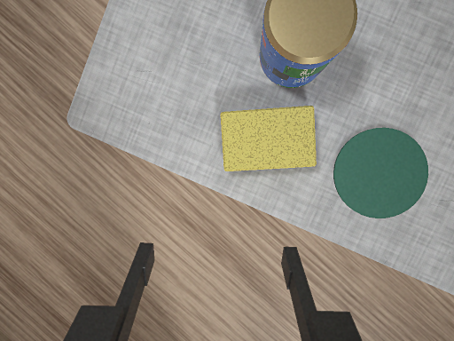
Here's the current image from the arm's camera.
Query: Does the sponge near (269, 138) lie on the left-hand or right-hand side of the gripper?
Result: right
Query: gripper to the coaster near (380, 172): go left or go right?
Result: right
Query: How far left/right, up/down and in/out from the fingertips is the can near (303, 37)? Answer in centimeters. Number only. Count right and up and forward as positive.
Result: [6.6, 10.2, 13.5]
